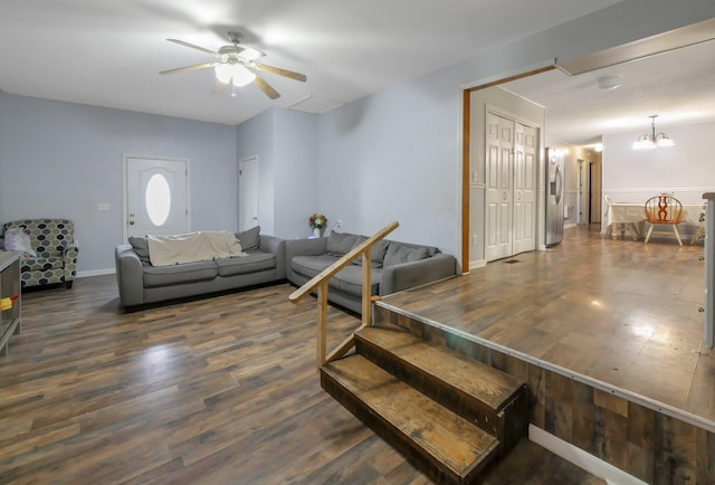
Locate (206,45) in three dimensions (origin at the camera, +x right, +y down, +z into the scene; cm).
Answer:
(-151, -197, 351)

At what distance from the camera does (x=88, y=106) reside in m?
5.65

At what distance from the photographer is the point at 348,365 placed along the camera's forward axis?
2.52m

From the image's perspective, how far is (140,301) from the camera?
4012 mm

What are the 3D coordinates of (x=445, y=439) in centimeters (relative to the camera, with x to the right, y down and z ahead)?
(44, 100, 178)

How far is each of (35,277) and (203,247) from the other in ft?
7.35

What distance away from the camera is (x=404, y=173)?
4.65 metres

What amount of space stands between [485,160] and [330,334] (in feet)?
9.94

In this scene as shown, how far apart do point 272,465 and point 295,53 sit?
366cm

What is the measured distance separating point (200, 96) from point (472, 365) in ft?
17.1

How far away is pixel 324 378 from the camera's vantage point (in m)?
2.41

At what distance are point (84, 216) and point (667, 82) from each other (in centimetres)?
887

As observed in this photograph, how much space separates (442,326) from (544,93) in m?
4.36

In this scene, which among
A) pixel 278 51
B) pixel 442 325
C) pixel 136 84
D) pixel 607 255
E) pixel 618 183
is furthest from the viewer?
pixel 618 183

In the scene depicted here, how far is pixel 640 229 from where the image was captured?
7.99 meters

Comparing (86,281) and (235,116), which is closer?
(86,281)

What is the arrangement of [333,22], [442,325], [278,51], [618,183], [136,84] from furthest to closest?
[618,183] > [136,84] > [278,51] > [333,22] > [442,325]

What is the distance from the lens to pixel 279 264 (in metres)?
5.19

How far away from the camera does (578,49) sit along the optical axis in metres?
2.97

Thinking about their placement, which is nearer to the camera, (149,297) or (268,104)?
(149,297)

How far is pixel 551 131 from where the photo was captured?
793 centimetres

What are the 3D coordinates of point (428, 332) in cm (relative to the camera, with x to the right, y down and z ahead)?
(53, 68, 264)

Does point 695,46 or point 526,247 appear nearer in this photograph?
point 695,46
